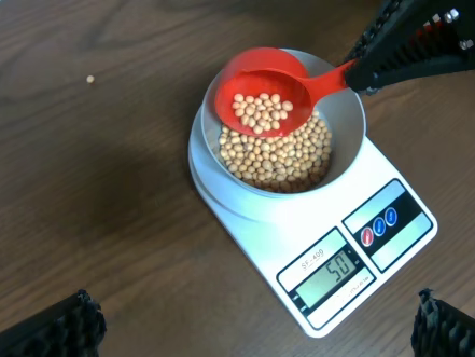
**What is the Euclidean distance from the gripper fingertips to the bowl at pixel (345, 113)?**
21.5 cm.

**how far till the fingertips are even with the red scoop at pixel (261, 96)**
16.7 cm.

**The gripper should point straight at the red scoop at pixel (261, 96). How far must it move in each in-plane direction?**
Right by 0.1 cm, up by 2.8 cm.

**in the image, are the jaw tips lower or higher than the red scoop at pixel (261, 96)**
Lower.

